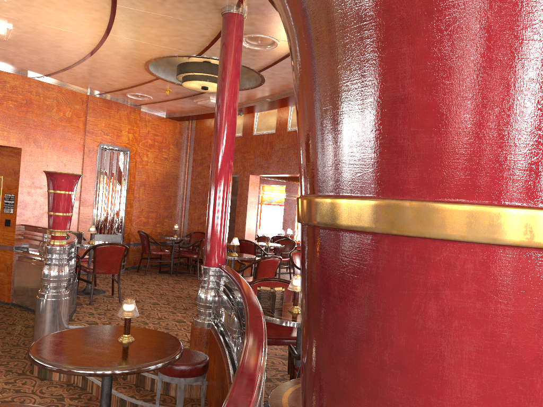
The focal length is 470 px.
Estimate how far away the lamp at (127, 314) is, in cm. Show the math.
Opposite edges: (128, 298), (129, 344)
Real size ≈ 28.0 cm
Size in the image = √((129 - 128)² + (344 - 298)²) = 46 px
Distance = focal length · real size / size in the image = 470 · 28.0 / 46 = 286.1 cm
